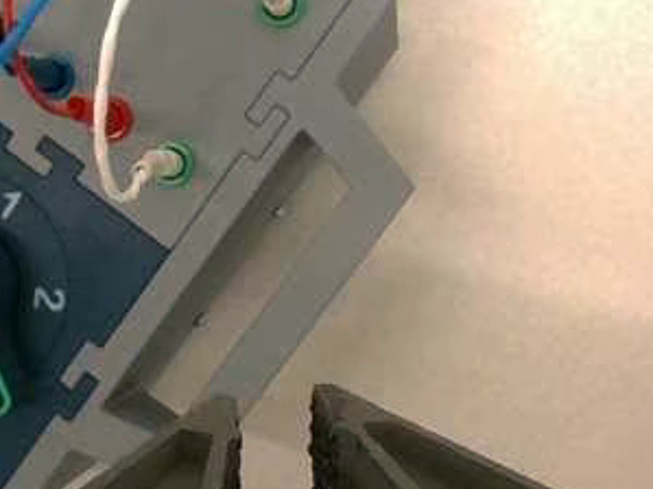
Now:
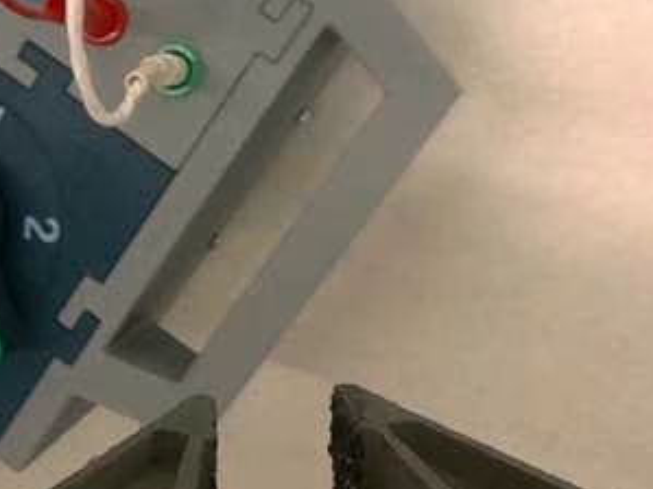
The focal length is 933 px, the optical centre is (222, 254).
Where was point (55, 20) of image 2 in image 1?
[73, 117]
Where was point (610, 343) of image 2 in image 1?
[553, 419]
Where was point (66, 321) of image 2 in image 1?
[68, 382]
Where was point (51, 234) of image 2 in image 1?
[58, 304]
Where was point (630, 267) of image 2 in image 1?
[568, 350]
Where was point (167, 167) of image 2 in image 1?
[162, 246]
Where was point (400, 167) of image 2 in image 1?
[363, 250]
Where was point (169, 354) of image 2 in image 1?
[157, 416]
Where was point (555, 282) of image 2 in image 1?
[503, 363]
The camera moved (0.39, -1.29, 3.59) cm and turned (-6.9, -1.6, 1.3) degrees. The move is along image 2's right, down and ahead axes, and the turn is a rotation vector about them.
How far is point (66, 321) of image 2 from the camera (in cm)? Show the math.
Same point in image 1: (68, 382)
Lens distortion: small
Corrected for the turn = (68, 382) rotated by (6.9, 1.6, -1.3) degrees = (98, 272)
Shift in y = 272 − 321 = -49 px
Pixels from centre = 272 − 254 = 18 px
Depth = (focal length × move down − pixels from centre × move ahead) ÷ shift = (933 × (-1.29) − 18 × 3.59) ÷ (-49) = (-1203.57 − 64.62) ÷ (-49) = -1268.19 ÷ (-49) = 25.9 cm
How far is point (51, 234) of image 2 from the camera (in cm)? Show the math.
Same point in image 1: (58, 304)
Lens distortion: small
Corrected for the turn = (58, 304) rotated by (6.9, 1.6, -1.3) degrees = (85, 195)
Shift in y = 195 − 234 = -39 px
Pixels from centre = 195 − 254 = -59 px
Depth = (focal length × move down − pixels from centre × move ahead) ÷ shift = (933 × (-1.29) − (-59) × 3.59) ÷ (-39) = (-1203.57 − (-211.81)) ÷ (-39) = -991.76 ÷ (-39) = 25.4 cm
